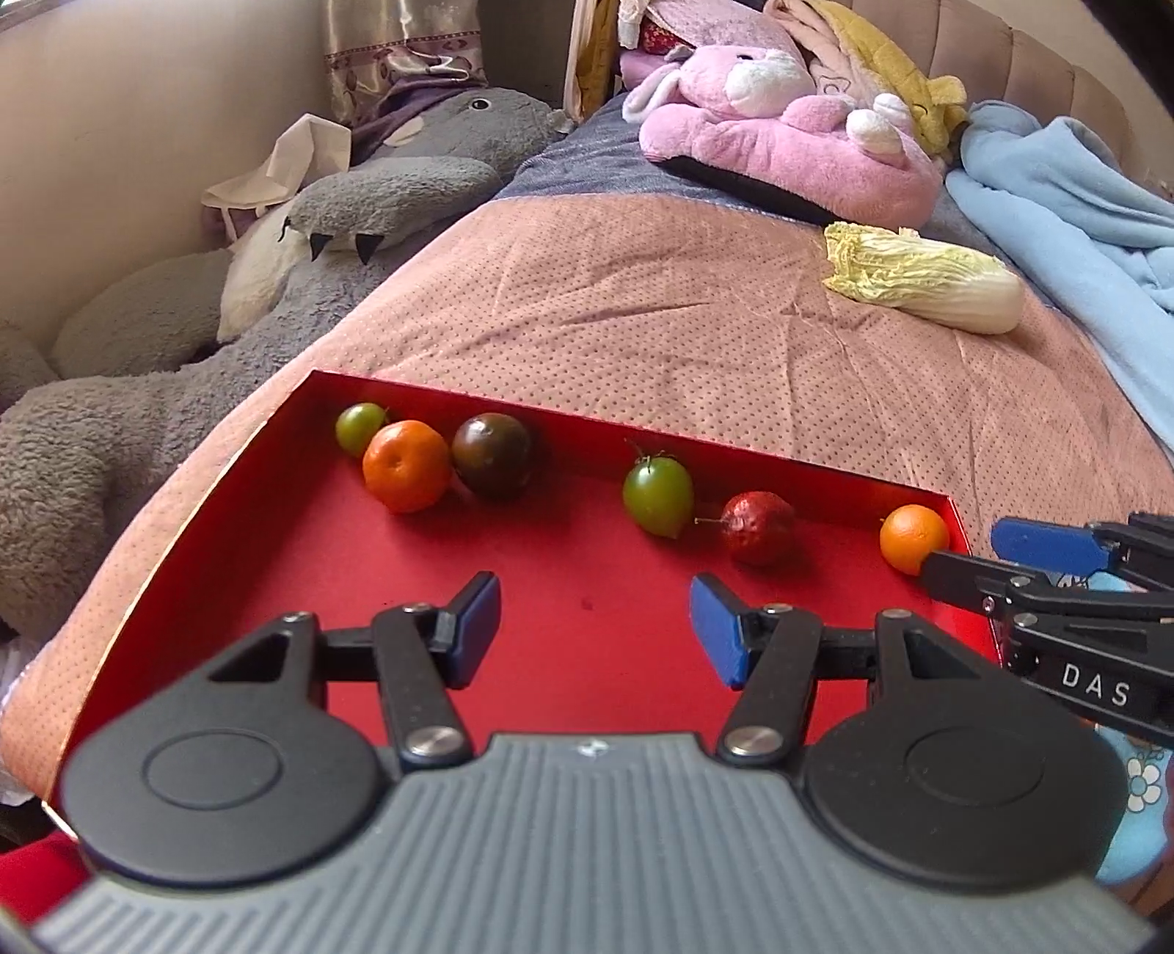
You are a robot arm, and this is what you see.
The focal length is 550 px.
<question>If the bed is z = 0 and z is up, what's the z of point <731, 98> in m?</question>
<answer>Around 0.097 m</answer>
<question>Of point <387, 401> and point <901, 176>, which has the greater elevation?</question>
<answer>Point <901, 176></answer>
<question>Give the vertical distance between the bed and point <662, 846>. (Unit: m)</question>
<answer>Around 0.151 m</answer>
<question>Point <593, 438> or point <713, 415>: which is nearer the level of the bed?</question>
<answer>Point <713, 415></answer>
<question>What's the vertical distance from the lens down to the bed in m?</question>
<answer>Around 0.207 m</answer>
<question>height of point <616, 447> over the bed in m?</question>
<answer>Around 0.021 m</answer>
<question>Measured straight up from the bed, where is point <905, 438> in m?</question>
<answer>Around 0.000 m</answer>
